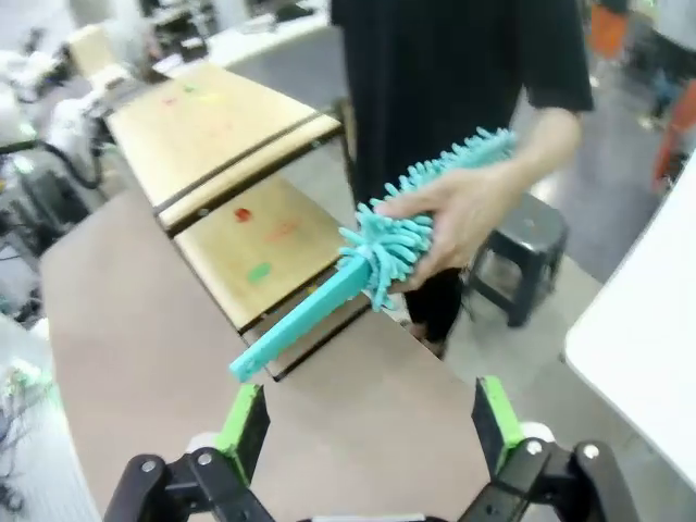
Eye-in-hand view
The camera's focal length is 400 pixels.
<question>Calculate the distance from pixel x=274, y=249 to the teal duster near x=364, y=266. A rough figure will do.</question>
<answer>I get 25 centimeters.</answer>
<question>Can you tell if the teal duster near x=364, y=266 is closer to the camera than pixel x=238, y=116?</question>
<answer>yes</answer>
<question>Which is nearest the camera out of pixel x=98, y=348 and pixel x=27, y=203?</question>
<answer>Pixel x=98, y=348, I think.</answer>
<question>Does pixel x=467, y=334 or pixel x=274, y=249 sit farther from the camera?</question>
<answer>Pixel x=467, y=334 lies farther out.</answer>
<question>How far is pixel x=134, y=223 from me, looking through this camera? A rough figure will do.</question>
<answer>About 101 centimeters.</answer>
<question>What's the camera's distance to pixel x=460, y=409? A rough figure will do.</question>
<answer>The depth is 52 centimeters.</answer>
